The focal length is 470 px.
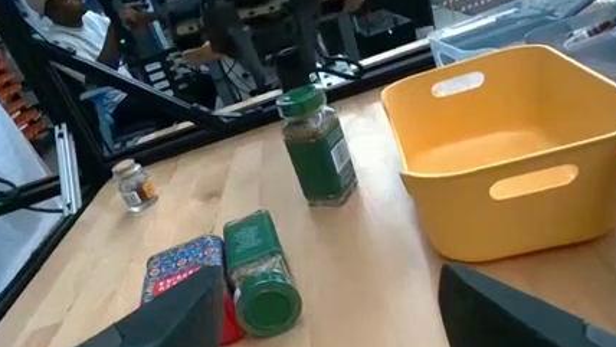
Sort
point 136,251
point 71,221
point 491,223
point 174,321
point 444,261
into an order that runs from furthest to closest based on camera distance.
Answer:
point 71,221, point 136,251, point 444,261, point 491,223, point 174,321

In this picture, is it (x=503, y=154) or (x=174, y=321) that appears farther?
(x=503, y=154)

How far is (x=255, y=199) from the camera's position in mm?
532

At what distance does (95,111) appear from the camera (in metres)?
0.758

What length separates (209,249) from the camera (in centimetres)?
35.9

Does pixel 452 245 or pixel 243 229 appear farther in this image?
pixel 243 229

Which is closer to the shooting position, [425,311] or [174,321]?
[174,321]

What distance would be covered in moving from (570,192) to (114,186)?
666mm

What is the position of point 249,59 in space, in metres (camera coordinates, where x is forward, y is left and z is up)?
(0.427, 0.053, 0.102)

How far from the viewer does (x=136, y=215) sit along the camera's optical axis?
61.0cm

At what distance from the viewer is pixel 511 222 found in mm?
295

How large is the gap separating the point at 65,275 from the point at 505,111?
0.506 m

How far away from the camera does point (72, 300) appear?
466mm

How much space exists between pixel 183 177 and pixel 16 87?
3.466m

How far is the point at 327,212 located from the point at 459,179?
0.630ft

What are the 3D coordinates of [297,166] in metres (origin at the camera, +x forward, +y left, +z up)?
(0.424, 0.010, 0.006)

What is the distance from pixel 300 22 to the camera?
45.0 centimetres

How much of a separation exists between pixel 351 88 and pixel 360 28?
1.575 meters

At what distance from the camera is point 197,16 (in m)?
0.441

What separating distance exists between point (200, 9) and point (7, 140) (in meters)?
2.991

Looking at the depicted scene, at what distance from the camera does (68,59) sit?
0.684 m

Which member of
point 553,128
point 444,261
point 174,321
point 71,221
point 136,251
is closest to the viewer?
point 174,321

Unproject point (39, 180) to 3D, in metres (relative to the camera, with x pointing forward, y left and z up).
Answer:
(0.762, 0.452, -0.012)
